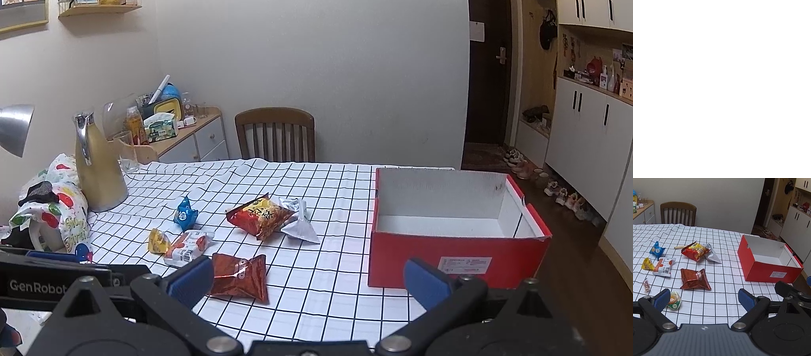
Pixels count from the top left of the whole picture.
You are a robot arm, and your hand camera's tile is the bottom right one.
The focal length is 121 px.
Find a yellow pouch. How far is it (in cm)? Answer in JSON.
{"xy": [648, 264], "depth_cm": 45.5}
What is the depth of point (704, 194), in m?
1.250
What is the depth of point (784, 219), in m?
2.382
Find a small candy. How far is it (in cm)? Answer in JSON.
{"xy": [646, 285], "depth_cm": 39.7}
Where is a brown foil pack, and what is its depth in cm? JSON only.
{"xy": [695, 279], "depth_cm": 41.4}
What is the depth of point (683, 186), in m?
1.180
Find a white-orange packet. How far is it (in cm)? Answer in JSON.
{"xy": [663, 266], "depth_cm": 46.1}
